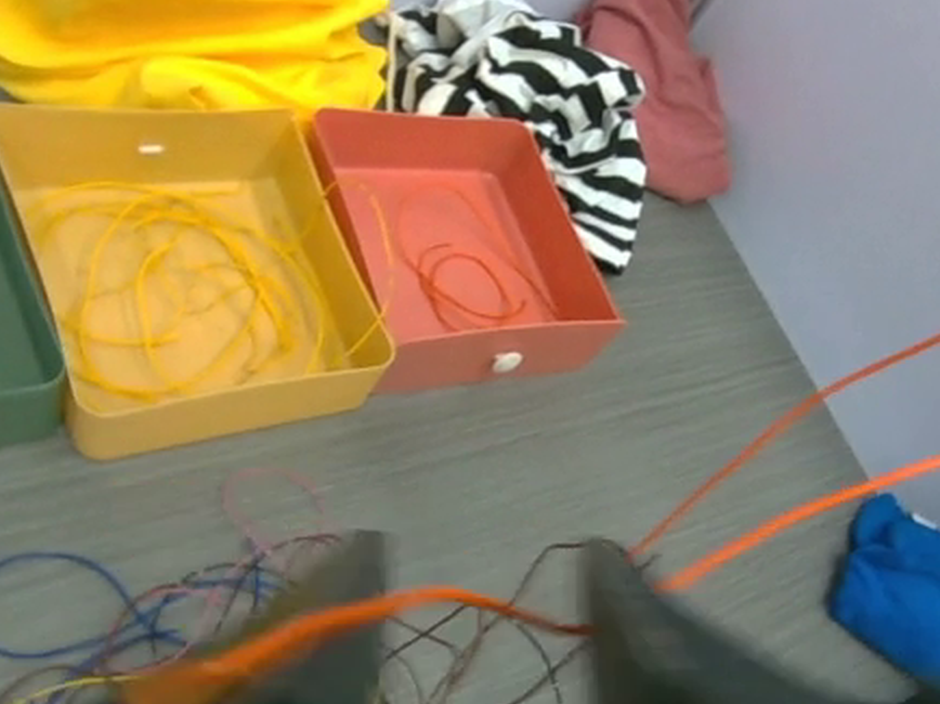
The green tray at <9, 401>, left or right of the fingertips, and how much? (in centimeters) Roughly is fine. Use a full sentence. With respect to the gripper tips, the lateral displacement of the green tray at <9, 401> is 23 cm left.
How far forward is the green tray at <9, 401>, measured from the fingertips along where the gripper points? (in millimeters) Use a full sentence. The approach-axis offset between the TCP and the green tray at <9, 401> is 203 mm.
